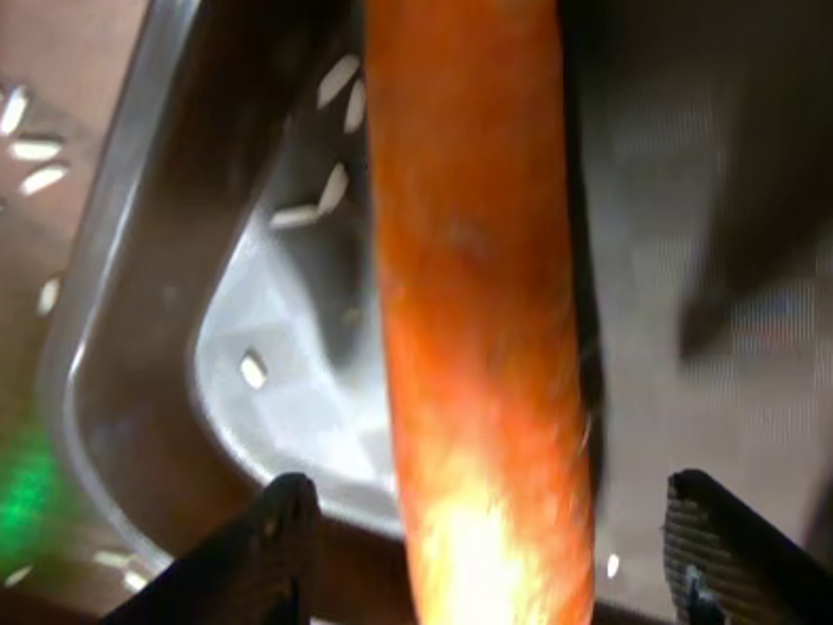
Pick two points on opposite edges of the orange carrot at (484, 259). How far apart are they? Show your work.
Real size ≈ 2.2 cm
Edges: (380, 266), (571, 254)
Apparent size = √((571 - 380)² + (266 - 254)²) = 191 px
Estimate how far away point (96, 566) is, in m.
0.14
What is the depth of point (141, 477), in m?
0.10
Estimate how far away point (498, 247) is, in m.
0.07
